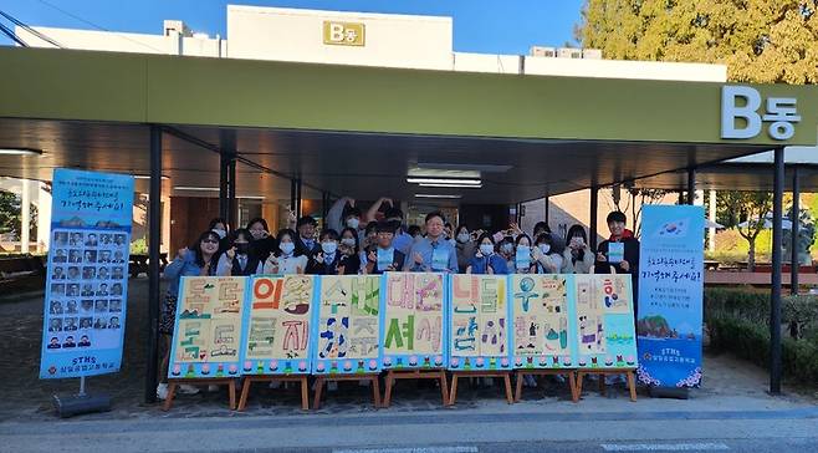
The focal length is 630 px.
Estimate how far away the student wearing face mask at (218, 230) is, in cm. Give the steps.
Endpoints: (211, 220), (227, 246)
Real span ≈ 33.8 cm
Apparent span = √((227 − 211)² + (246 − 220)²) = 31 px
Depth = focal length × real span ÷ apparent span = 630 × 33.8 ÷ 31 = 686.9 cm
